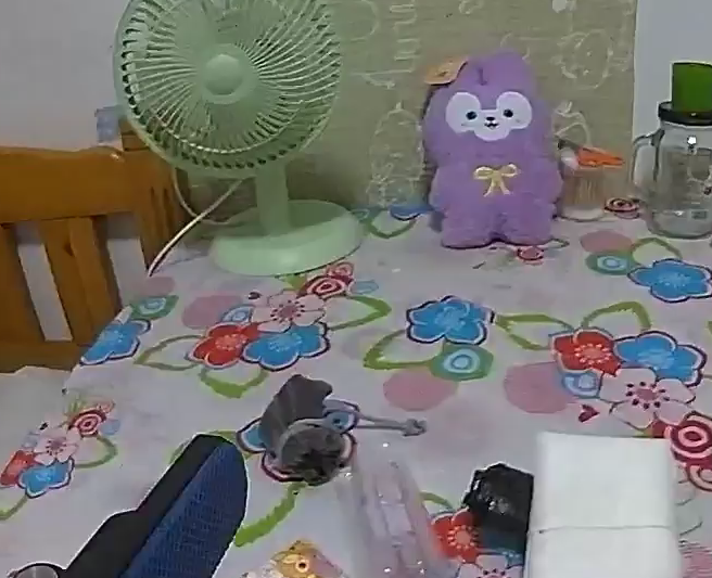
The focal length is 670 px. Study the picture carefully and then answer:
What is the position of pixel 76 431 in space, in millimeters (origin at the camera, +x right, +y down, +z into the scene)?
(-215, 106, 468)

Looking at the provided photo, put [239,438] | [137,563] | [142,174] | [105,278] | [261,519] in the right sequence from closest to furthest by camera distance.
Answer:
[137,563] < [261,519] < [239,438] < [142,174] < [105,278]

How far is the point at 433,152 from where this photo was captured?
708mm

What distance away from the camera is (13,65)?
800 millimetres

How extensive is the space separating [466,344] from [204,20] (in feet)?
1.149

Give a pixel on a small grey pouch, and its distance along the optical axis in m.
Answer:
(302, 431), 0.391 m

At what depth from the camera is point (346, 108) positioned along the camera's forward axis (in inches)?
30.95

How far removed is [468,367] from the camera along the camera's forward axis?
1.629 feet

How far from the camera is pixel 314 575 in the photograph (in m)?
0.307

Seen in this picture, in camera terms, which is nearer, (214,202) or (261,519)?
(261,519)

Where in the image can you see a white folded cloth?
(601, 513)

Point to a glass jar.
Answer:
(686, 166)

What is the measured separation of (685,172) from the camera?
0.630 m

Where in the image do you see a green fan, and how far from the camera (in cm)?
[237,111], 56.8 cm

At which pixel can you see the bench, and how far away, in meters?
[622, 295], 0.562 meters

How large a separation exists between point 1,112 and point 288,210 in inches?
18.81

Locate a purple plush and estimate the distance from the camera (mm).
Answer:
[493,154], 667 mm

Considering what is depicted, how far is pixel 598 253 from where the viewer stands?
64.4 cm

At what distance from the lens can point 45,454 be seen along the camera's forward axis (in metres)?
0.446

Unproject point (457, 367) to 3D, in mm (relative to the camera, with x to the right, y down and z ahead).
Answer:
(76, 59, 499)

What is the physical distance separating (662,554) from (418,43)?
0.631 m

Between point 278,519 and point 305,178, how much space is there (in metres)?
0.526

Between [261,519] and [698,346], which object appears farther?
[698,346]
